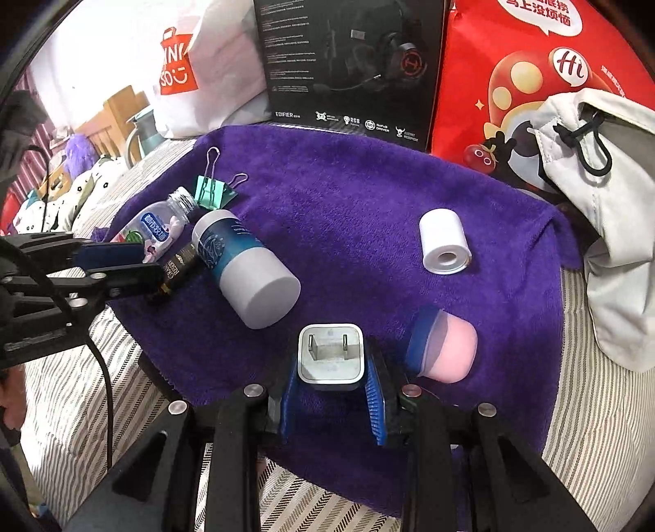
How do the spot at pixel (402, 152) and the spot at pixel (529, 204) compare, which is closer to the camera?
spot at pixel (529, 204)
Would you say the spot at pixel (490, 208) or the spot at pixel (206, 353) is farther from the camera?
spot at pixel (490, 208)
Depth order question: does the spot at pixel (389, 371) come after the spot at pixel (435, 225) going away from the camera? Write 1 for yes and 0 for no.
0
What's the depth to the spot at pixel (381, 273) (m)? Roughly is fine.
0.15
